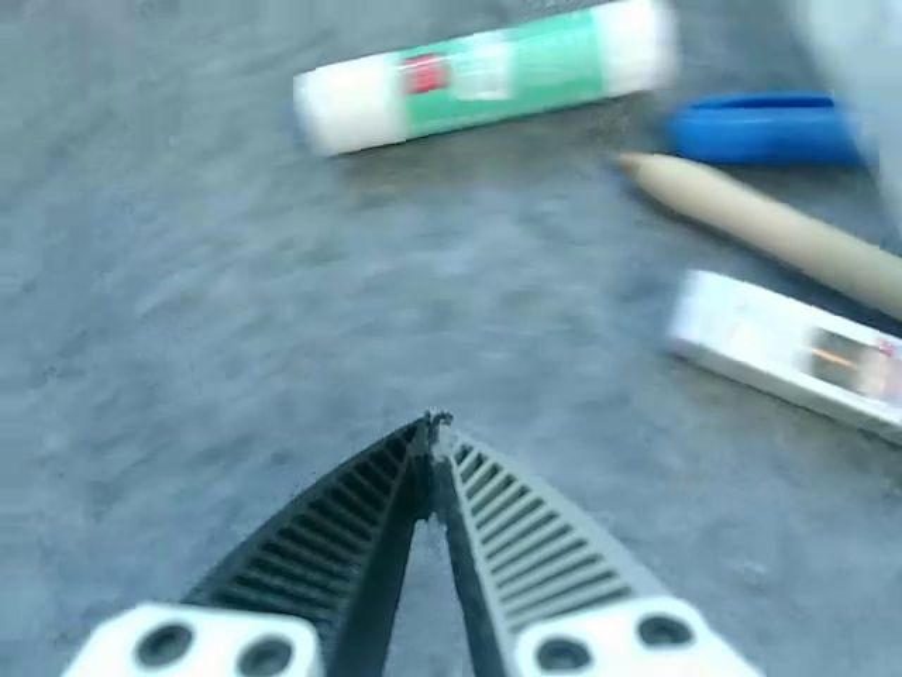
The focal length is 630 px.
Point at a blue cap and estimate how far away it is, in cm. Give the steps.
Position in the image: (761, 130)
Edges: (763, 95), (763, 164)
Size in the image = 164 - 95 = 69 px
Actual size ≈ 1.6 cm
Distance = focal length × actual size / size in the image = 630 × 1.6 / 69 = 14.6 cm
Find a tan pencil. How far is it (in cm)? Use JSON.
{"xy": [789, 233], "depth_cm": 14.3}
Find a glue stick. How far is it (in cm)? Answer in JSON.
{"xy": [486, 68], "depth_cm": 15.2}
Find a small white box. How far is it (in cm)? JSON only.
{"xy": [789, 354], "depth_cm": 13.6}
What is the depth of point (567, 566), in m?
0.09
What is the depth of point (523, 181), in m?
0.16
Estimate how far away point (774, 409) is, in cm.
14.1
